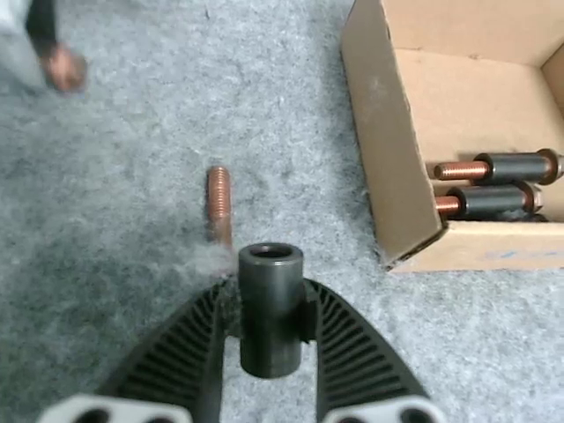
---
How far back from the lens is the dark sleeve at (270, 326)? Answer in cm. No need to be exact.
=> The dark sleeve at (270, 326) sits about 11 centimetres away.
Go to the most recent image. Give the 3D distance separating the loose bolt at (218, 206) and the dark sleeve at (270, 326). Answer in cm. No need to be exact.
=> 7 centimetres or so.
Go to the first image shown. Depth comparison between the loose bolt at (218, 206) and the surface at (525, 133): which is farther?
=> Farther: the surface at (525, 133)
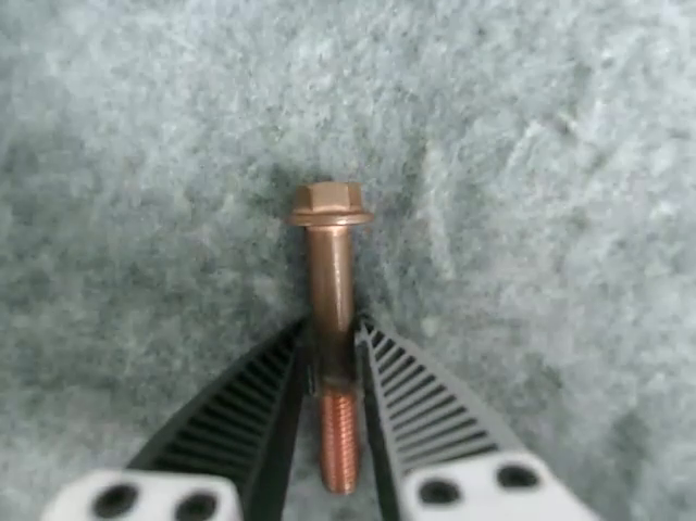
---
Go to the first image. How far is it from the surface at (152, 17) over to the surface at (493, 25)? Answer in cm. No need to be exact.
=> It comes to 20 centimetres.
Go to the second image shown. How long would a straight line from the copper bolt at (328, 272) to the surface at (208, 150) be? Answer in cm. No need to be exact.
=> Around 4 centimetres, point to point.
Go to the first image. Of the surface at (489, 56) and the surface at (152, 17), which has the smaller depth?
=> Should be the surface at (152, 17).
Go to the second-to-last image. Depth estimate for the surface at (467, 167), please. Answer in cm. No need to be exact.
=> It's about 20 centimetres away.
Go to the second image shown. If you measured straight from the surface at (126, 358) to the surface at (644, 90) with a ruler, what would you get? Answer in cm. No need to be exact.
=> Estimated: 14 centimetres.
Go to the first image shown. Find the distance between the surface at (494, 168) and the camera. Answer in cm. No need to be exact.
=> It's about 20 centimetres away.
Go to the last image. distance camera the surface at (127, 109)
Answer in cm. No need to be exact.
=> About 12 centimetres.
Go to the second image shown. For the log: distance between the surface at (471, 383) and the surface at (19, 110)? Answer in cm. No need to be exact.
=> It comes to 13 centimetres.
